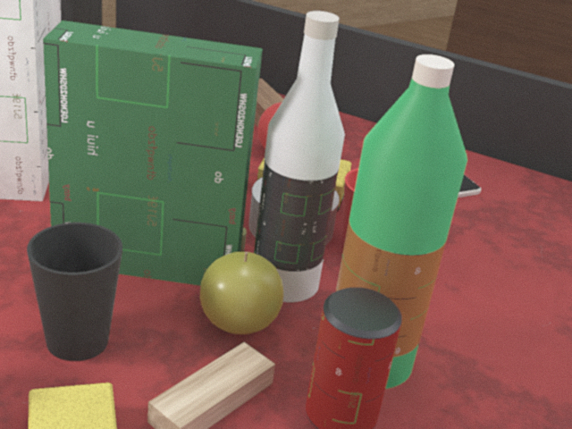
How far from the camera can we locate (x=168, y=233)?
0.834 meters

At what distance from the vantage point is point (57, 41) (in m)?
0.735

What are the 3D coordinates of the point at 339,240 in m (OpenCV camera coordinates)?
(0.065, 0.032, 0.975)

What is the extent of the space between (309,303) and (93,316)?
0.245m

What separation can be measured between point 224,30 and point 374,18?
11.614ft

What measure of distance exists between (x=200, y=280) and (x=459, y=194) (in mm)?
418

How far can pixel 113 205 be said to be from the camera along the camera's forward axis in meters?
0.821

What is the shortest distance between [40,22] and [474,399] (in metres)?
0.612

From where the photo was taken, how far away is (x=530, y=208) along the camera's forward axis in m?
1.101

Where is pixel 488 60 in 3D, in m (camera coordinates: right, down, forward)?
(0.724, -0.551, 2.872)

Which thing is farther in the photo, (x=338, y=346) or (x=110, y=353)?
(x=110, y=353)

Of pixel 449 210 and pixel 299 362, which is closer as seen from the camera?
pixel 449 210

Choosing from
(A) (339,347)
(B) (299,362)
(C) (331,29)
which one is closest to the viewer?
(A) (339,347)

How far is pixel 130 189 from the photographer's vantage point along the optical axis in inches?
31.89

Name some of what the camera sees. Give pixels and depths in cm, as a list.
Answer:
- box [151, 143]: 78.2 cm
- bottle [302, 167]: 77.5 cm

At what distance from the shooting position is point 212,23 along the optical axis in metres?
1.381

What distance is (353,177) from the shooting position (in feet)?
3.080

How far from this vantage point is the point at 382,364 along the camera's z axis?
0.662 metres
